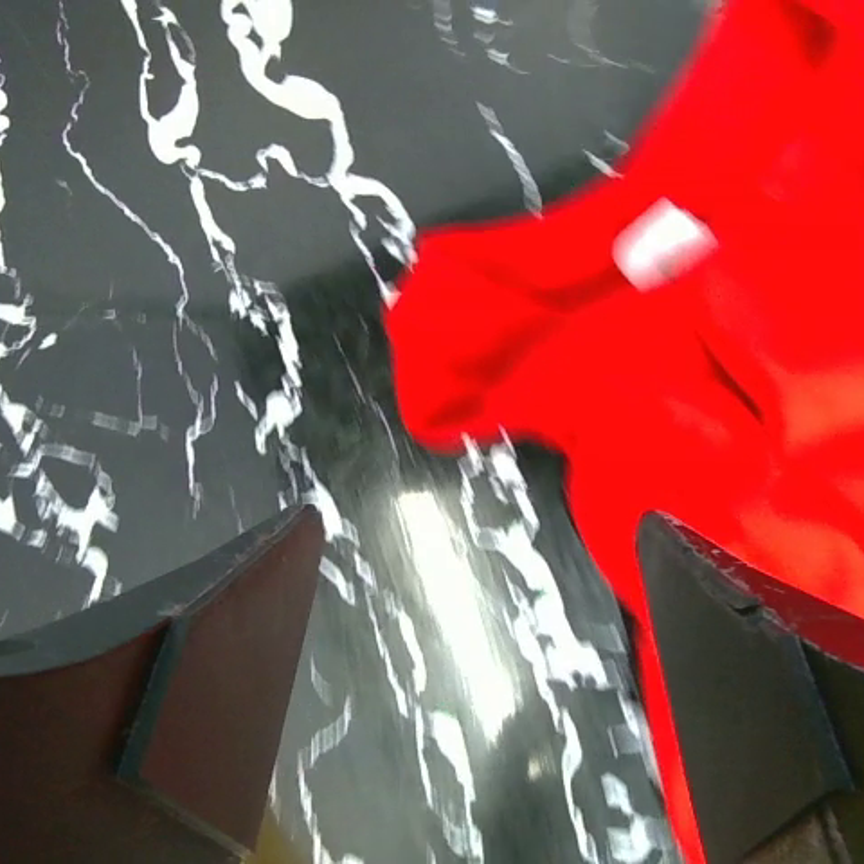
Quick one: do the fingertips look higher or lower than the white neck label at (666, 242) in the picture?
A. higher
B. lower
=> B
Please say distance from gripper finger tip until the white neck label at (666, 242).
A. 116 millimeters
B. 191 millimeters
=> A
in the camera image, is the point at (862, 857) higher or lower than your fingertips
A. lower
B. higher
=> A
